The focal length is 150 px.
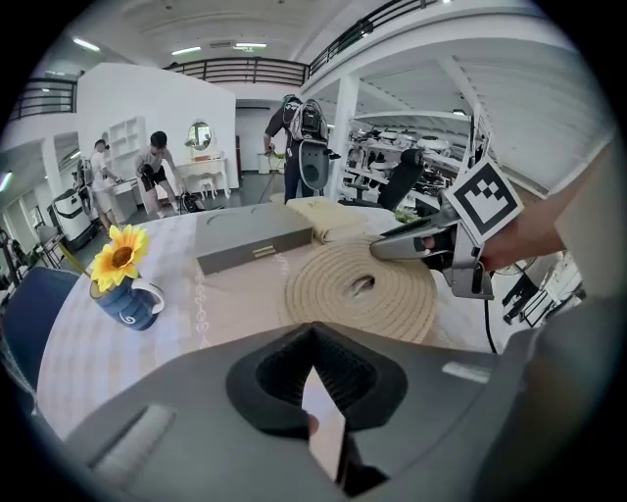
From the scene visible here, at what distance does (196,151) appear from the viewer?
2.049m

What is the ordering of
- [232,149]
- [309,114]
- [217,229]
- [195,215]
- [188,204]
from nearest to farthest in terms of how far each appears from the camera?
[217,229]
[195,215]
[309,114]
[188,204]
[232,149]

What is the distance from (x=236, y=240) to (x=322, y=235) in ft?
0.605

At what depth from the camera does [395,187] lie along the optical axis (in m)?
1.229

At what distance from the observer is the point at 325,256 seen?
0.217m

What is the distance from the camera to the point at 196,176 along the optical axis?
217.3 cm

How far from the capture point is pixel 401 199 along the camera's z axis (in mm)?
1103

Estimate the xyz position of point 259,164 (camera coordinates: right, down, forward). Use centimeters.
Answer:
(-189.1, -299.7, 459.0)

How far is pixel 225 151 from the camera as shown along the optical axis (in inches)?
93.18

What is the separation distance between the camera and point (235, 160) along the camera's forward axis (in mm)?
2562

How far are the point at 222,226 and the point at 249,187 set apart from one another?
3.527 m

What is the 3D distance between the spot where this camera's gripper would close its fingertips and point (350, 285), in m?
0.097

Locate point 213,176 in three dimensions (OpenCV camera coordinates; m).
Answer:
(-1.931, -1.403, 2.363)

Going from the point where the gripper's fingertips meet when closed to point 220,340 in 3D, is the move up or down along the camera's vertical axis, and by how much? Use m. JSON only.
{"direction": "down", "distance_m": 0.067}

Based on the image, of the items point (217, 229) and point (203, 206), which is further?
point (203, 206)

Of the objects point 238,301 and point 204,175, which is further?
point 204,175

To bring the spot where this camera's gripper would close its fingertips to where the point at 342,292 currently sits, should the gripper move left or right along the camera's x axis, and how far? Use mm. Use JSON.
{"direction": "right", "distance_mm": 31}

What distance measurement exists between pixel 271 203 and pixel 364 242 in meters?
0.307

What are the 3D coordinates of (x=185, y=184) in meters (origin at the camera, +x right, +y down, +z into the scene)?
(-2.465, -1.254, 2.191)

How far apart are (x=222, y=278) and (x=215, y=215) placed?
0.625 feet

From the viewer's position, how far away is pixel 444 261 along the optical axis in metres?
0.169

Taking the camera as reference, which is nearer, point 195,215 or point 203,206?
point 195,215

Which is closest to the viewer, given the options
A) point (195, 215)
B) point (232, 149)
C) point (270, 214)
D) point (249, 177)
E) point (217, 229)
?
point (217, 229)

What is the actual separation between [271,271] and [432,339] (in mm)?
307

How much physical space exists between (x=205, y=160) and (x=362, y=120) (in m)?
2.768

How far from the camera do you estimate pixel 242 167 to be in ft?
14.451

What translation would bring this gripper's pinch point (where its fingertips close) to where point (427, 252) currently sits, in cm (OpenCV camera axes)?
(13.0, -5.0, 4.2)
